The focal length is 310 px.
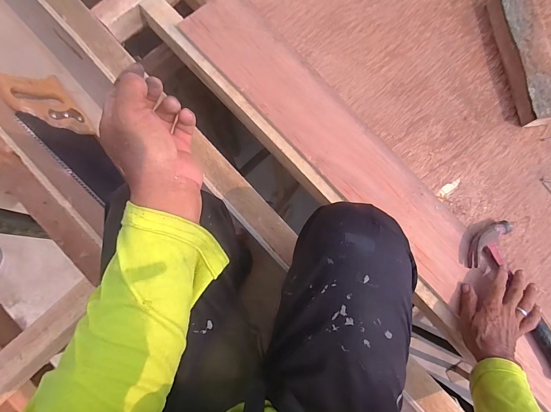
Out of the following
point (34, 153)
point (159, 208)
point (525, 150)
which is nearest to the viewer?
point (159, 208)

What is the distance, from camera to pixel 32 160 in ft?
1.995

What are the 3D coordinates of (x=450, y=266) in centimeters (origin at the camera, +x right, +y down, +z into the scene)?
(31.1, 10.8, 51.5)

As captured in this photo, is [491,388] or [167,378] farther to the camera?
[491,388]

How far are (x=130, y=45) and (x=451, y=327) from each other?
1.045 meters

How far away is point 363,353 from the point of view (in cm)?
31.6

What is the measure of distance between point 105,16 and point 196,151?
337 millimetres

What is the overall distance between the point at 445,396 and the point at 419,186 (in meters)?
0.374

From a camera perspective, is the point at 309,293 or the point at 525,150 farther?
the point at 525,150

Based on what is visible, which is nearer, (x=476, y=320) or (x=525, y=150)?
(x=476, y=320)

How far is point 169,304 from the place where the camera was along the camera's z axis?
26.2 cm

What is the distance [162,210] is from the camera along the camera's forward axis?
25.6 cm

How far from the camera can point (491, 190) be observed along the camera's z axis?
0.555 metres

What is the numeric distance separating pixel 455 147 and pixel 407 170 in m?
0.114

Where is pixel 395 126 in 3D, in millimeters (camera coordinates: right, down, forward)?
(233, -154, 584)

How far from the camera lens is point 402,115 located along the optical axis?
1.931 ft

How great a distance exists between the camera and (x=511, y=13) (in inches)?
22.82

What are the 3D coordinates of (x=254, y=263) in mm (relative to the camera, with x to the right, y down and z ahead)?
(-41, 120, 626)

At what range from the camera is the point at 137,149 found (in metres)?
0.258

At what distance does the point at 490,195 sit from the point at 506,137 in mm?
123

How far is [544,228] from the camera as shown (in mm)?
539

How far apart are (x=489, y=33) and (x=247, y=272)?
0.700 m

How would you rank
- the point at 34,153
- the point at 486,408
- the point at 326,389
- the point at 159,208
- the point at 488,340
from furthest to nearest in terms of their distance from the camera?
the point at 34,153, the point at 488,340, the point at 486,408, the point at 326,389, the point at 159,208
